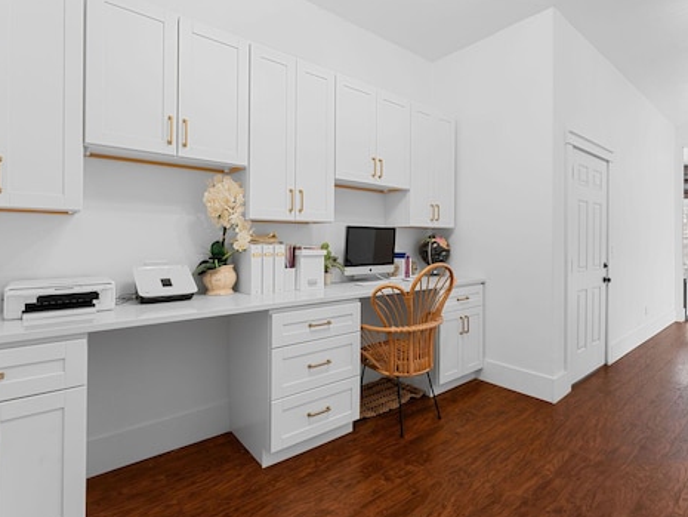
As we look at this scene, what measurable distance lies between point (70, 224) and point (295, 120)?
1.36 meters

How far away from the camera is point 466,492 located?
6.46 ft

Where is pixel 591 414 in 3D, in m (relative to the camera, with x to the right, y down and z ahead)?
(1.80, 1.12, 2.73)

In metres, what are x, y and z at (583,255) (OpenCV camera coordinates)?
(2.16, -0.03, 3.32)

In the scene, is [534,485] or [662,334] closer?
[534,485]

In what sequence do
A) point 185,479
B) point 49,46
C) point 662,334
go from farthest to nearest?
point 662,334 > point 185,479 > point 49,46

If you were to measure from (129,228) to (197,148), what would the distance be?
590mm

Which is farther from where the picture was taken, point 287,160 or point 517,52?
point 517,52

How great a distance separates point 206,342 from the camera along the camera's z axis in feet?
8.67

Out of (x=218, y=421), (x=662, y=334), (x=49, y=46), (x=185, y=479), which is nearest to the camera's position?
(x=49, y=46)

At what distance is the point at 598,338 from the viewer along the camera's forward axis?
3.57m

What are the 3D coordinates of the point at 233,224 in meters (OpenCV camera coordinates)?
(-0.64, -0.21, 2.41)

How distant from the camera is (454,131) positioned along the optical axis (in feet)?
11.7

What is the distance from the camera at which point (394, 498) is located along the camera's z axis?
1.96 metres

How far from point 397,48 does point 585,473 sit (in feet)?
11.7

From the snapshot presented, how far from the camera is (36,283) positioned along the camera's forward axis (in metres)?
1.91

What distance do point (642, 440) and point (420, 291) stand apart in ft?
5.48

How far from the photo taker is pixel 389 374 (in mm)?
2545

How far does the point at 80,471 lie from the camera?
1.75 m

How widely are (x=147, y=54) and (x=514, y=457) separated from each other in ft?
9.76

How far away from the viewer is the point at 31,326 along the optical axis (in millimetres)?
1698

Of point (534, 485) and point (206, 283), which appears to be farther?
point (206, 283)

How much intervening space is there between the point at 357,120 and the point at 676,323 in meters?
5.74
